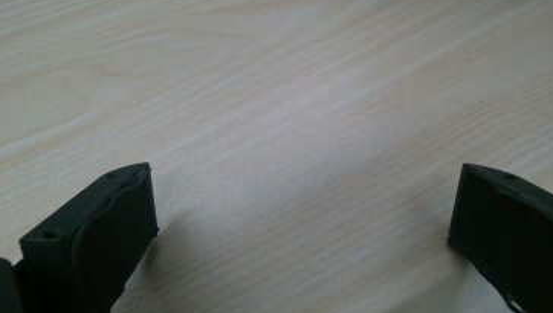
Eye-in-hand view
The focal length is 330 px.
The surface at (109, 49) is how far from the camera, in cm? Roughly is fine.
14 centimetres

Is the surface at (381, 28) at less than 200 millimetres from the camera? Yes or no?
Yes

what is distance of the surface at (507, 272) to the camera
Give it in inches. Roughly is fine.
3 inches

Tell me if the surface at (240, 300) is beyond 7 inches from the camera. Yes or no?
No

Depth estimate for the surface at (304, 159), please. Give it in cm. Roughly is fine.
11 centimetres

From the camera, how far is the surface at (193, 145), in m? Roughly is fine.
0.11 metres

